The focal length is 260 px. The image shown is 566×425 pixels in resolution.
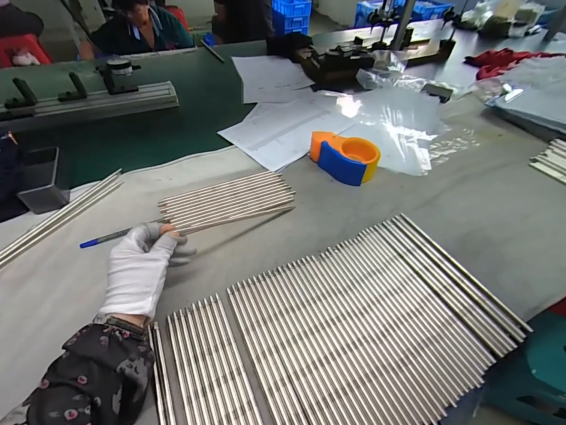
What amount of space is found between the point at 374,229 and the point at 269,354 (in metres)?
0.26

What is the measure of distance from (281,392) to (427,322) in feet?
0.68

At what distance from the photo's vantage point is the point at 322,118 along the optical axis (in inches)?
26.54

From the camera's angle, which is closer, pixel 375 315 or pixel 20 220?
pixel 375 315

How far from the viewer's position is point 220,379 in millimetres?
287

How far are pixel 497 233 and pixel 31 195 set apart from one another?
30.67 inches

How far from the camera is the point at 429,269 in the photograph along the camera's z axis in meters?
0.39

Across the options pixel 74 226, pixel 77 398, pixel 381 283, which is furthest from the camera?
pixel 74 226

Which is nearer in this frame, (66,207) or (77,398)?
(77,398)

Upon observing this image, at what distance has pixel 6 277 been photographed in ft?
1.21

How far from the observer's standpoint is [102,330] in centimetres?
23.6

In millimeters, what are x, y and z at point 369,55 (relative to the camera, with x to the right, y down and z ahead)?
(307, -558, 909)

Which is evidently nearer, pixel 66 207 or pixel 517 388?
pixel 66 207

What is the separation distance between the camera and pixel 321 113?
2.277 ft

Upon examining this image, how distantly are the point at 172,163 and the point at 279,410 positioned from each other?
18.59 inches

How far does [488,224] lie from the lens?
0.44m

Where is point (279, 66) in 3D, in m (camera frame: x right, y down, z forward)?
(-0.012, -0.552, 0.967)

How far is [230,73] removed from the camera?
92.0cm

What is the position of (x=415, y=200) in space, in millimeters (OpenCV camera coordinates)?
(254, -23, 489)

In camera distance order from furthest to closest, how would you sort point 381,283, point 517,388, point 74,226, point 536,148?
point 517,388
point 536,148
point 74,226
point 381,283

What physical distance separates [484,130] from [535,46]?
3.857ft

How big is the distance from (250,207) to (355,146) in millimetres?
242

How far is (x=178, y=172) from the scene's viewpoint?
529mm
